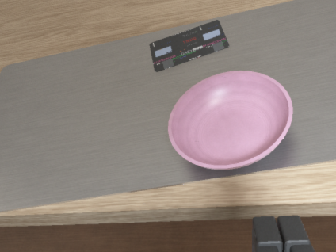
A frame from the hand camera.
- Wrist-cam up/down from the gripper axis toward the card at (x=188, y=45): up
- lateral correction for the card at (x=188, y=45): left
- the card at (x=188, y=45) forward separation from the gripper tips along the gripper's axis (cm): 31
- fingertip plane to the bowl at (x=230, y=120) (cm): 19
